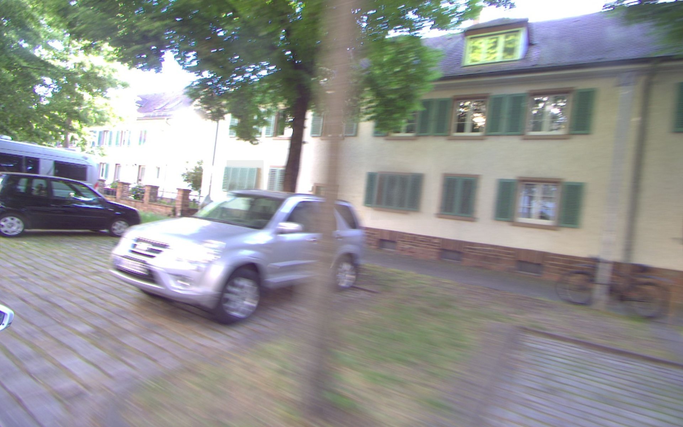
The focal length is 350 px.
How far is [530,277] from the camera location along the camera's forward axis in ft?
37.0

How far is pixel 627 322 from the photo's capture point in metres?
6.24

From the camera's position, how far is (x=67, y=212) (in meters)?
8.76

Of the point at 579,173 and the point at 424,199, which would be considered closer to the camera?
the point at 579,173

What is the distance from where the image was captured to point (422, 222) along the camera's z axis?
13255 mm

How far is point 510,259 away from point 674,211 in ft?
14.2

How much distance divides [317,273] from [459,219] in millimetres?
8304

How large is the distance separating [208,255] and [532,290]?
26.1 feet

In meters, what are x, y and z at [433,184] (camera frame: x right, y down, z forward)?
(3.38, -1.40, 13.06)

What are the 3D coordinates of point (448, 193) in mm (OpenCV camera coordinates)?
(3830, -1025, 12711)

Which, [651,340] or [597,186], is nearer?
[651,340]

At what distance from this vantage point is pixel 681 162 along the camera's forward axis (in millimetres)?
9635

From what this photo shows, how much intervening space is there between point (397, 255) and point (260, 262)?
9250 mm

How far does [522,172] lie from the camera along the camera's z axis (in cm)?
1159

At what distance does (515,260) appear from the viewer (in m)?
11.6

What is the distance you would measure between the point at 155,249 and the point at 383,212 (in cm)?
1080

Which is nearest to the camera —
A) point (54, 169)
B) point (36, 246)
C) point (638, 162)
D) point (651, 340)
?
point (651, 340)

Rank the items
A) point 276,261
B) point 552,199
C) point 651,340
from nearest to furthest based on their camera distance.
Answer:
point 276,261, point 651,340, point 552,199

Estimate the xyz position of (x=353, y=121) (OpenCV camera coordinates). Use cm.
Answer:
(6, -59, 211)

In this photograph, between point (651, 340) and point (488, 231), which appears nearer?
point (651, 340)

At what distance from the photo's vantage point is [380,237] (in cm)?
1403

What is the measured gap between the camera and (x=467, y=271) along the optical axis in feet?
35.4

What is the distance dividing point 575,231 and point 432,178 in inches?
191
